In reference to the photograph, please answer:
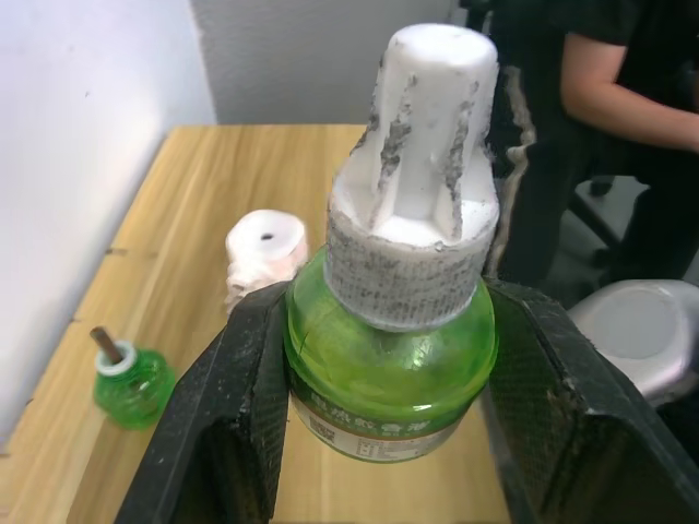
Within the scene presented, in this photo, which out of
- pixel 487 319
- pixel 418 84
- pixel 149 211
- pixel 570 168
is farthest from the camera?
pixel 570 168

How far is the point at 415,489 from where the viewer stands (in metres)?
0.235

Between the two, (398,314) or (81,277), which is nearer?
(398,314)

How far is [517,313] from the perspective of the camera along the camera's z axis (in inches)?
2.89

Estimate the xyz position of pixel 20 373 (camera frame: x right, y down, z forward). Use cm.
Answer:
(-21.4, 7.5, 28.5)

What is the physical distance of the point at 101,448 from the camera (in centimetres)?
25.3

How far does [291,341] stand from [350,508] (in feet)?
0.633

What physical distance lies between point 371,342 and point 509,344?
2.5 centimetres

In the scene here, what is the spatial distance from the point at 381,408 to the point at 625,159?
3.209 ft

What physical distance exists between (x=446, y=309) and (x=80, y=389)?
11.49 inches

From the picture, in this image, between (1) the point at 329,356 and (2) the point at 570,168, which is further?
(2) the point at 570,168

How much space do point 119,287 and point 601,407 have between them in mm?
354

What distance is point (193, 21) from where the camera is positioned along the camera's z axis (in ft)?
2.186

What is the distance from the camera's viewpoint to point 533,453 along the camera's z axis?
0.225 ft

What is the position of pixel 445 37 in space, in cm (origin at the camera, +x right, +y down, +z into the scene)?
(1.3, -2.8, 5.5)

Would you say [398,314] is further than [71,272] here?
No

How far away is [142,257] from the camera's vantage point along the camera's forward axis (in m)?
0.366

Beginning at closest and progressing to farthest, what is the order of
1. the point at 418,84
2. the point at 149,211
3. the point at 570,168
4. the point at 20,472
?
the point at 418,84 → the point at 20,472 → the point at 149,211 → the point at 570,168

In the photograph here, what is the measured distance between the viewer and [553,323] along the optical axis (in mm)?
70

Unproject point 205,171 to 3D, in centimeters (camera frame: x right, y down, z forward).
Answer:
(-14.7, -9.3, 45.8)

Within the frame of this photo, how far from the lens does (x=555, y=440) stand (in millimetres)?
63

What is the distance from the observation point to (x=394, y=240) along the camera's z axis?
0.058 meters
